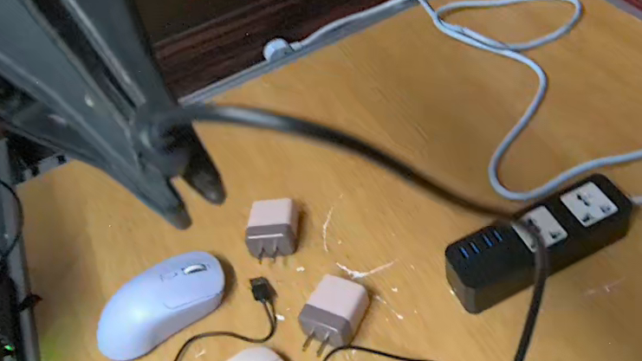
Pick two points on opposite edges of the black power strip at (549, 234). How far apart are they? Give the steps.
Real size ≈ 16.4 cm
Endpoints: (450, 285), (626, 195)
Apparent size = √((626 − 450)² + (285 − 195)²) = 198 px
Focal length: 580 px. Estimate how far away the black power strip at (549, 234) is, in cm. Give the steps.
Distance = focal length × real size / apparent size = 580 × 16.4 / 198 = 48.0 cm
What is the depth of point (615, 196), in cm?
48.5
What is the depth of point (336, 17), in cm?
81.9
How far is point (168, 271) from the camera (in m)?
0.49
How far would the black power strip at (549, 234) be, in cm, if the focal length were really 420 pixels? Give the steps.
Distance = focal length × real size / apparent size = 420 × 16.4 / 198 = 34.8 cm
